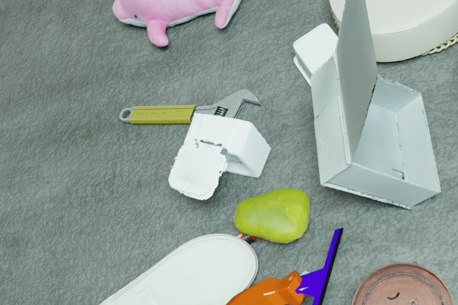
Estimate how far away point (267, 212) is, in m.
0.757
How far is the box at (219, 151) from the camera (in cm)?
81.2
